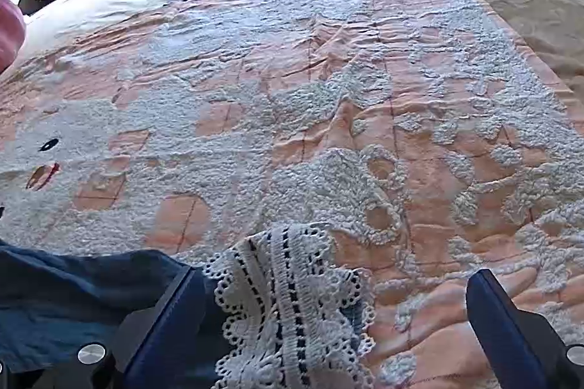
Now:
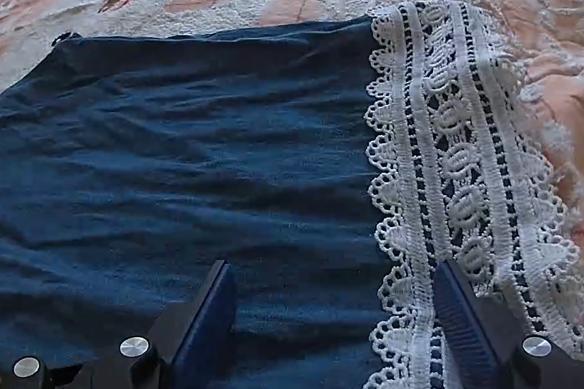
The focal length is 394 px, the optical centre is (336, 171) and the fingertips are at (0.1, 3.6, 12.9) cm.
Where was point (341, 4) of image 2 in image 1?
[227, 212]
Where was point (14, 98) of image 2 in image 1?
out of view
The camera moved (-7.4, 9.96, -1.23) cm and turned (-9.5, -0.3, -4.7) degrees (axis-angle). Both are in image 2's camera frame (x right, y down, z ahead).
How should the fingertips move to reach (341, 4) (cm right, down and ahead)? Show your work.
Match in image 1: (227, 212)
Lens distortion: too large to triangulate
Depth ≈ 26.2 cm
Right of the camera ≈ 0.4 cm
Down from the camera ≈ -11.9 cm
From the fingertips = (right, down, depth) - fingertips = (0.4, -11.9, 26.2) - (0.1, 3.6, 12.9) = (0.3, -15.5, 13.3) cm
Between the fingers? no
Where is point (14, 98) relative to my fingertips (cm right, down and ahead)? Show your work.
Match in image 1: out of view, so can't triangulate
Depth ≈ 21.0 cm
Right of the camera ≈ -23.3 cm
Down from the camera ≈ -5.3 cm
From the fingertips = (right, down, depth) - fingertips = (-23.3, -5.3, 21.0) - (0.1, 3.6, 12.9) = (-23.4, -8.9, 8.1) cm
Between the fingers? no
